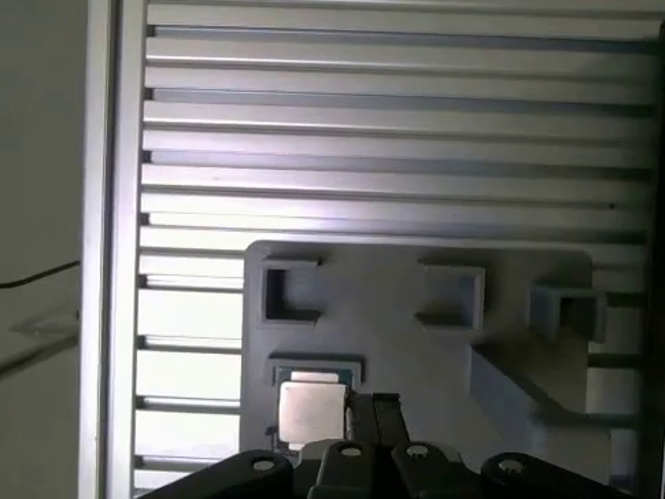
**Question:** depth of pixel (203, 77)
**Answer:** 342 millimeters from the camera.

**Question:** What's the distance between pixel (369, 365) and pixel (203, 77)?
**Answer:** Best guess: 210 millimeters.

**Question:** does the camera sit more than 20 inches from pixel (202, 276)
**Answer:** no

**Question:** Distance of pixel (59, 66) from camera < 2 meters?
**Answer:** yes

